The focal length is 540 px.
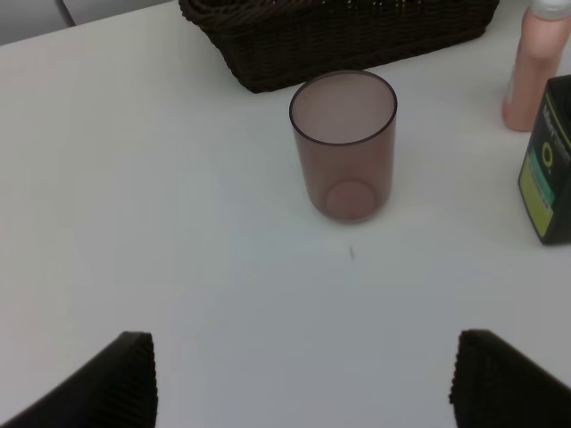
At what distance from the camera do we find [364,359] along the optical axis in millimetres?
344

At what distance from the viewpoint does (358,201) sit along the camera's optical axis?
0.378 meters

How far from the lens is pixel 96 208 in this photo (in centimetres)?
44.0

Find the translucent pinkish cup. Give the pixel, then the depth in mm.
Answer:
(343, 147), 324 mm

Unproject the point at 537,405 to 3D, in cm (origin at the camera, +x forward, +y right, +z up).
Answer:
(8.8, 4.0, -3.0)

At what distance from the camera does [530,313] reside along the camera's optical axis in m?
0.348

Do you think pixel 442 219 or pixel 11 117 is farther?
pixel 11 117

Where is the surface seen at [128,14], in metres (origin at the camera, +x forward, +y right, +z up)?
(0.590, -0.175, 0.219)

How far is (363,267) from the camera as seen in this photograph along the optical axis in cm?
38.2

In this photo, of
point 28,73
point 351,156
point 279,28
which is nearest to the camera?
point 351,156

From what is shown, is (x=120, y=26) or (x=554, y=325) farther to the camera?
(x=120, y=26)

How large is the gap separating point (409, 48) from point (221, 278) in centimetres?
27.0

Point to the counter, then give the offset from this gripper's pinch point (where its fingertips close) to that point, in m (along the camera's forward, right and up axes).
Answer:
(161, 205), offset (0.311, -0.106, 0.040)

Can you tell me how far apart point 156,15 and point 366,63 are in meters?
0.242

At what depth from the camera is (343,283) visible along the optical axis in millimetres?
376

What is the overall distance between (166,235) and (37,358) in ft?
0.398

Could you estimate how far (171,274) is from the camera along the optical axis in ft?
1.302

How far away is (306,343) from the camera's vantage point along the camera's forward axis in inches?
13.95

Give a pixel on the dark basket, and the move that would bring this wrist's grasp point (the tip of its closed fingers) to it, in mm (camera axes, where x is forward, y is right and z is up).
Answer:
(339, 37), offset (333, 38, 182)

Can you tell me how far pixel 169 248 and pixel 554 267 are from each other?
10.69 inches
